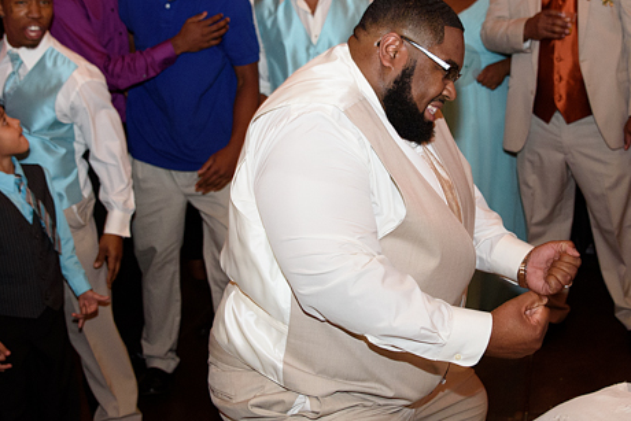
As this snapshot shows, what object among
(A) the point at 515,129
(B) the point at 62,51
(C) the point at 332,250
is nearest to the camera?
(C) the point at 332,250

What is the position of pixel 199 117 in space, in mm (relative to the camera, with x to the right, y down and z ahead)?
(-453, -372, 3415)

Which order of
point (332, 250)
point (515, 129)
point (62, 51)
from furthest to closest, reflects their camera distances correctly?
point (515, 129), point (62, 51), point (332, 250)

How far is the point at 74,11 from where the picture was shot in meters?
3.51

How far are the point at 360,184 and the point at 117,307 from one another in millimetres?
2496

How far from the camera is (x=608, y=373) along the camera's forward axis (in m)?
3.42

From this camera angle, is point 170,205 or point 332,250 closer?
point 332,250

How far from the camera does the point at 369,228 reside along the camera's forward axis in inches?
67.2

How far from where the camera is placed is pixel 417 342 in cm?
168

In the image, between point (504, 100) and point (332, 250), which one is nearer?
point (332, 250)

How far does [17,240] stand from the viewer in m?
2.69

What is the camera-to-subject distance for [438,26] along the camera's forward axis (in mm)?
1759

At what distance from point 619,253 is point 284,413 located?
210 centimetres

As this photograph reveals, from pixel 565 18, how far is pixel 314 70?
158 cm

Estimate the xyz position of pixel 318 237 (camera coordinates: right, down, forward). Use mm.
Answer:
(9, 50, 1645)

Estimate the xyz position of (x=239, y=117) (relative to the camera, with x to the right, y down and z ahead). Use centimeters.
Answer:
(-30, -38, 347)

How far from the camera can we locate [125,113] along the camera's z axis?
3.58 meters

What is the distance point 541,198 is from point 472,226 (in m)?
1.58

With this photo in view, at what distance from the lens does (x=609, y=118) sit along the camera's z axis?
10.9ft

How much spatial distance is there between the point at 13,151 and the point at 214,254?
1.11 metres

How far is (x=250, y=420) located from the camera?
1.97m

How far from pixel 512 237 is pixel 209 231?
162 centimetres

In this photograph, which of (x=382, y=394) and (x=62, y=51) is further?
(x=62, y=51)
